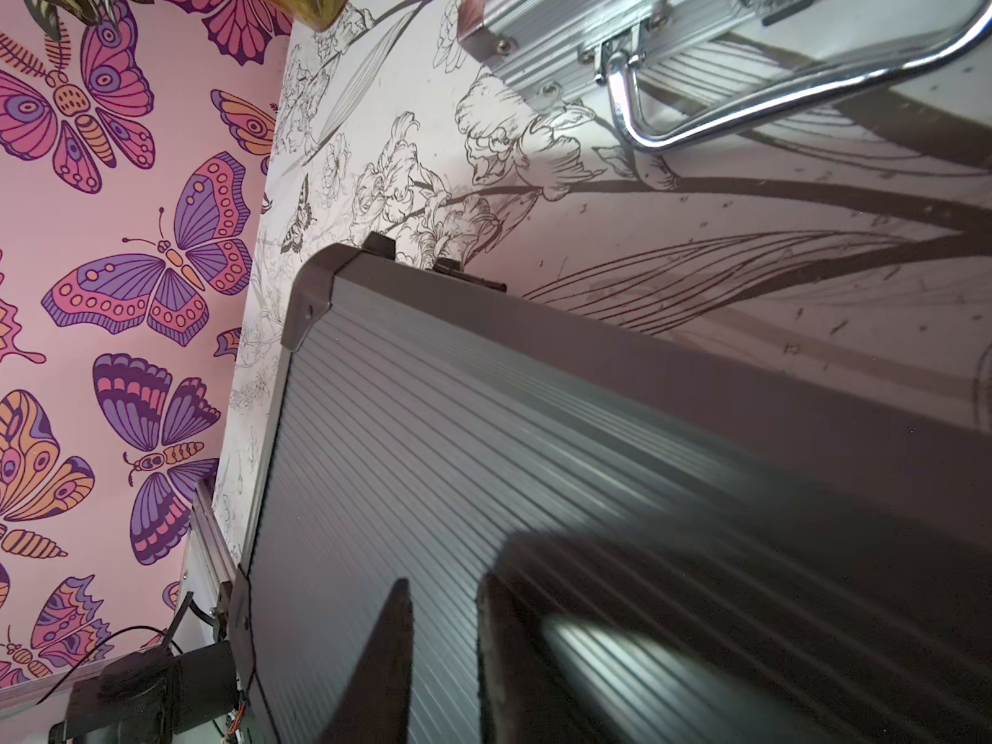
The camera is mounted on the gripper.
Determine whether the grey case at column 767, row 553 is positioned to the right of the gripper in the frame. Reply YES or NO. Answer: YES
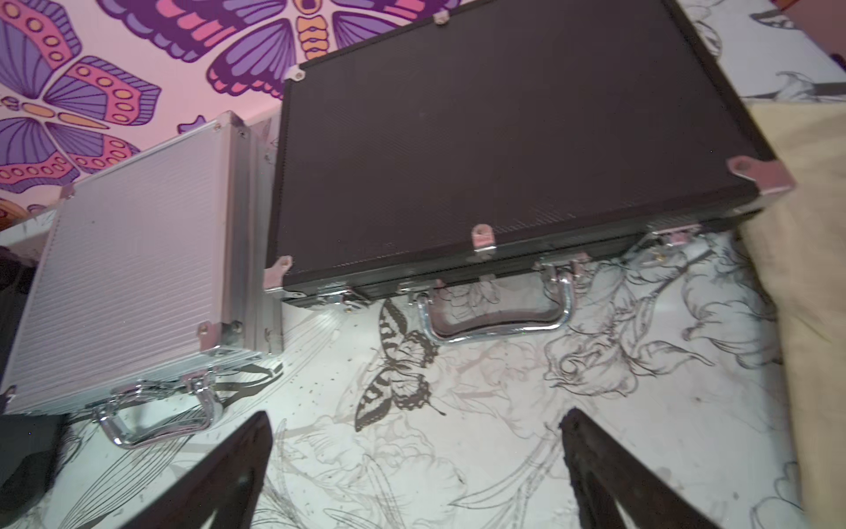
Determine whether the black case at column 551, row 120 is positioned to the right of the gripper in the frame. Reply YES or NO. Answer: YES
